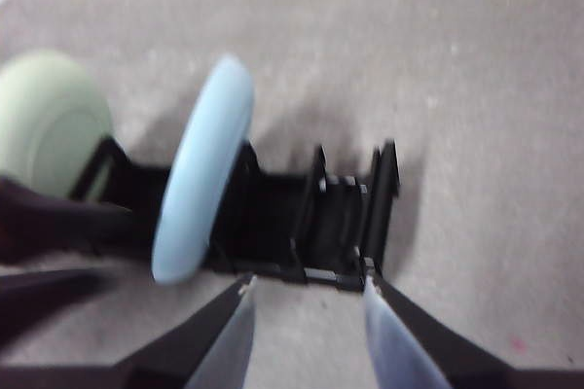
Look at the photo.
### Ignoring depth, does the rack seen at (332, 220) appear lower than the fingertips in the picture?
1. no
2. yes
1

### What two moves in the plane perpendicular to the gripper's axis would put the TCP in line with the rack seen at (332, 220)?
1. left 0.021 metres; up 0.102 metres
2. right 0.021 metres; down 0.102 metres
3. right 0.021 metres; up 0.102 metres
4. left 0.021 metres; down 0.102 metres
2

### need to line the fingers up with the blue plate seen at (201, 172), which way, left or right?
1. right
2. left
2

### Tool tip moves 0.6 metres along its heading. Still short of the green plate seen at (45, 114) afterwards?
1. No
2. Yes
1

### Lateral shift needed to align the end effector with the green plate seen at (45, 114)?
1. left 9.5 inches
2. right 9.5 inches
1

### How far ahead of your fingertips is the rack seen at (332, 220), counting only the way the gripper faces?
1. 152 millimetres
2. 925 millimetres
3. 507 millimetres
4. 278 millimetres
4

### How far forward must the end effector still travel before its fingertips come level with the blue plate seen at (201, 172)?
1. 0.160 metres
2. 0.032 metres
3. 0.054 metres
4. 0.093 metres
1

